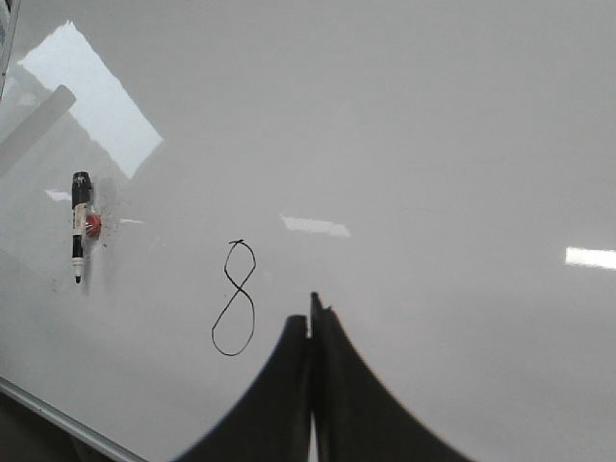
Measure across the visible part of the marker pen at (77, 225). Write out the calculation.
Physical size ~ 12.1 cm
Edges: (74, 268), (82, 171)
Size in pixels = sqrt((82 - 74)**2 + (268 - 171)**2) = 97 px
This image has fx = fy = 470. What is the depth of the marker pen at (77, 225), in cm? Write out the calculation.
Depth = focal length * physical size / size in pixels = 470 * 12.1 / 97 = 58.6 cm
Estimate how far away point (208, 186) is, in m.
0.519
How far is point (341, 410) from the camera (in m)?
0.074
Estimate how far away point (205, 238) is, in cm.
51.5
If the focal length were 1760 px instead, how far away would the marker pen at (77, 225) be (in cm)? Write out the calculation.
Depth = focal length * physical size / size in pixels = 1760 * 12.1 / 97 = 219.5 cm
